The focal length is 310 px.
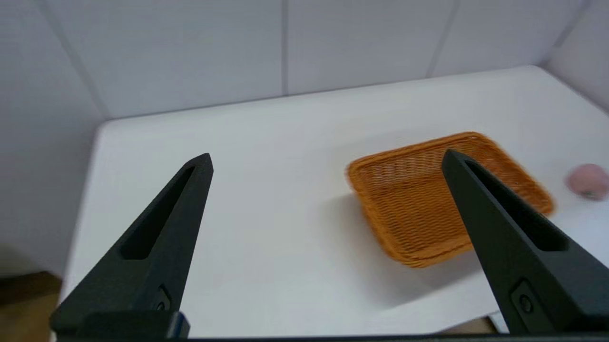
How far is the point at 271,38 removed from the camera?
622 mm

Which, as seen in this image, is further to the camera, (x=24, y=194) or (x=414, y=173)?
(x=24, y=194)

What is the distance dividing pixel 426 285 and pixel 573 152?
51.0 centimetres

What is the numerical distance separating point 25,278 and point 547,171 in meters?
1.565

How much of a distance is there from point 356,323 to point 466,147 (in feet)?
1.213

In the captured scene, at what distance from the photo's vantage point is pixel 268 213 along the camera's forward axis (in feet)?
1.737

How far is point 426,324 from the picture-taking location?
1.406 feet

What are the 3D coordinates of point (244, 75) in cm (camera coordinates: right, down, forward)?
(-13.8, -21.1, 65.0)

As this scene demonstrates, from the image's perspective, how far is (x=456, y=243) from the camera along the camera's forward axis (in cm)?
42.0

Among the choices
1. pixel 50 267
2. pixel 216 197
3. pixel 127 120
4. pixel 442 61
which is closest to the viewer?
pixel 216 197

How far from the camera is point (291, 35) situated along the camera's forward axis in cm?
62.8

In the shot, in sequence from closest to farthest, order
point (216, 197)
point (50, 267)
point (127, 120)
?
point (216, 197), point (127, 120), point (50, 267)

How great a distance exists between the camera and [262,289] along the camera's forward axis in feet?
1.466

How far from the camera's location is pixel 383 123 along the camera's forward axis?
0.697m

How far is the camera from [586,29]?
81.0cm

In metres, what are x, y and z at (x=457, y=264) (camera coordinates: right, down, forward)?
(0.239, 0.143, 0.490)

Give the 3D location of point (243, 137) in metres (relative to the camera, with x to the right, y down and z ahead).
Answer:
(-0.137, -0.078, 0.643)

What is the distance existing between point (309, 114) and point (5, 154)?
621 mm

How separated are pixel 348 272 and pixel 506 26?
29.73 inches

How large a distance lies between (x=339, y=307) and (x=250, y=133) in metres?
0.391

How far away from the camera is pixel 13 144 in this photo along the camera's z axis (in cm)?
59.6

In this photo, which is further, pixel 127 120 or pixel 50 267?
pixel 50 267

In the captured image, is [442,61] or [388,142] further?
[442,61]
